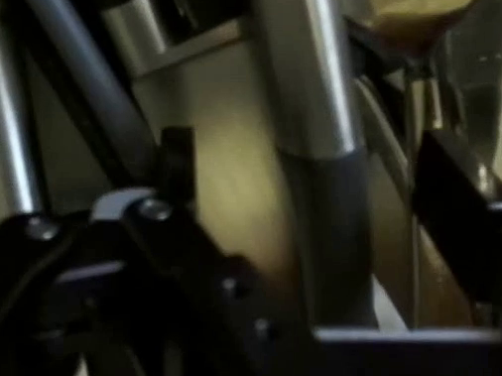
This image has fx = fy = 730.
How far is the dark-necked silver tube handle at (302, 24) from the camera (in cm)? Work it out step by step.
Real size ≈ 1.7 cm
Edges: (258, 33), (341, 18)
Size in pixels = √((341 - 258)² + (33 - 18)²) = 84 px
Depth = focal length × real size / size in pixels = 730 × 1.7 / 84 = 14.8 cm
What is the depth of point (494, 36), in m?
0.173
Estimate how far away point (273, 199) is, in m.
0.185
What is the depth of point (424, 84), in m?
0.178
